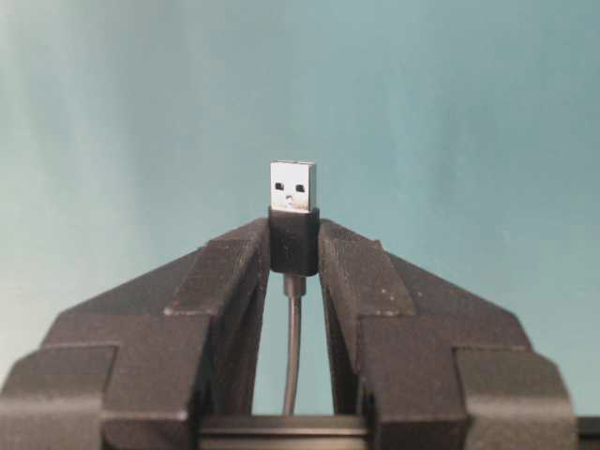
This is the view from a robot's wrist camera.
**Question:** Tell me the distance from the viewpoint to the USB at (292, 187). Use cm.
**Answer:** 15.3 cm.

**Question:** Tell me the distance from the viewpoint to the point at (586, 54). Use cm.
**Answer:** 19.3 cm.

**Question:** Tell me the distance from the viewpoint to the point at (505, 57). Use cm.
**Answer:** 19.6 cm.

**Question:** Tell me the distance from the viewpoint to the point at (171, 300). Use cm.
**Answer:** 8.5 cm.

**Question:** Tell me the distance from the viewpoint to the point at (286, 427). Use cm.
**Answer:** 6.9 cm.

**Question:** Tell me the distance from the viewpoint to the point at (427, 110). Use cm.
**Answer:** 20.3 cm.

